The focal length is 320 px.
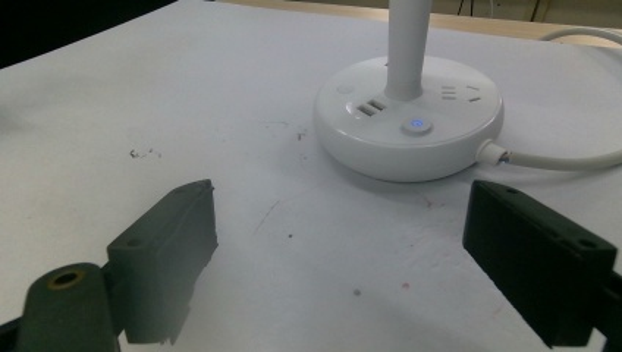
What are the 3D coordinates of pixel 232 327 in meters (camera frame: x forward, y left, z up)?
(0.137, 0.034, -0.066)

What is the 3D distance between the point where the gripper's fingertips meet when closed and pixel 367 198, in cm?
7.3

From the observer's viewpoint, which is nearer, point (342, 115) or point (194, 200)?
point (194, 200)

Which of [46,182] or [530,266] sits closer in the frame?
[530,266]

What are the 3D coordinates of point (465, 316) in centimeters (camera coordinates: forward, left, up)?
(12.8, -6.3, -5.7)

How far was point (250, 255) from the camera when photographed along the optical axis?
16.3cm

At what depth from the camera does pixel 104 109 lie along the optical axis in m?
0.305

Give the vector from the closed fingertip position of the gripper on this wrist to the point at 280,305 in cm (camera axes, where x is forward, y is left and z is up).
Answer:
(2.9, 2.2, -5.1)

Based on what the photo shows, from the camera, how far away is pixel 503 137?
205 millimetres

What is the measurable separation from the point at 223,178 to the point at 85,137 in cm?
15.3

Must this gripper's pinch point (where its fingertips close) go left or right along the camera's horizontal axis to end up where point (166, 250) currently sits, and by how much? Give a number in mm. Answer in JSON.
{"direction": "left", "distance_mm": 40}

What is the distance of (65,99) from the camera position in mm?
335

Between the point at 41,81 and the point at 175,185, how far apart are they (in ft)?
1.019

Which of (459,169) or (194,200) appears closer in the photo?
(194,200)

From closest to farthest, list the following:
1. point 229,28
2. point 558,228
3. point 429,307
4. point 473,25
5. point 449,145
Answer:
point 558,228
point 429,307
point 449,145
point 473,25
point 229,28

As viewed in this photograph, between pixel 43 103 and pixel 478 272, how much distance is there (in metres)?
0.423

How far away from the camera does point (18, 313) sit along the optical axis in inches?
6.08

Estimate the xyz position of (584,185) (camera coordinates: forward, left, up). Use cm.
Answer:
(16.8, -14.6, -0.5)

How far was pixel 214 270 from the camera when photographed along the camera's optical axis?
0.159 metres

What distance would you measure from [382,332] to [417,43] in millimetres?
146

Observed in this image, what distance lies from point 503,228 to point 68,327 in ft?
0.301

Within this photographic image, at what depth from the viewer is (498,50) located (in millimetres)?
290

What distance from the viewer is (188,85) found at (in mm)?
319

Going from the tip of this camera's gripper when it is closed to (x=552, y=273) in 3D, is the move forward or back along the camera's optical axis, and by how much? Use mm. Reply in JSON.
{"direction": "back", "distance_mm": 47}

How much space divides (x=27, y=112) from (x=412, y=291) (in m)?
0.398

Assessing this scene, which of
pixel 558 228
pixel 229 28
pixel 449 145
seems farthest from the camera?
pixel 229 28

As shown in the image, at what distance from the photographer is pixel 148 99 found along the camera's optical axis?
1.014ft
